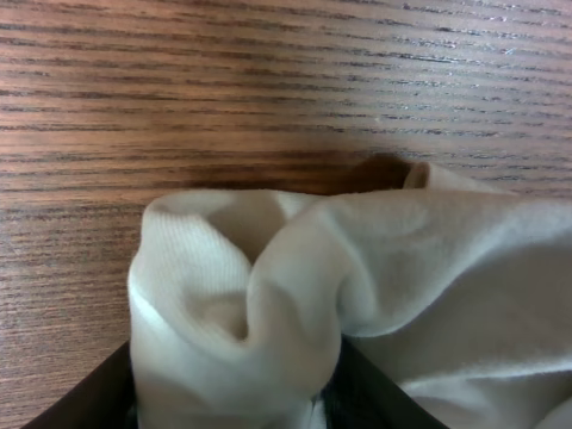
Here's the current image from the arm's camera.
distance left right from fingers to the cloth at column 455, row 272? (in centimeters)
=> 4.3 centimetres right
For the cloth, give the up-or-down offset from the gripper's boresight in the wrist image. (in centimeters)
=> 2.9 centimetres up
Tell me the distance from the camera to the cloth. (in centimeters)
=> ~7.6 centimetres
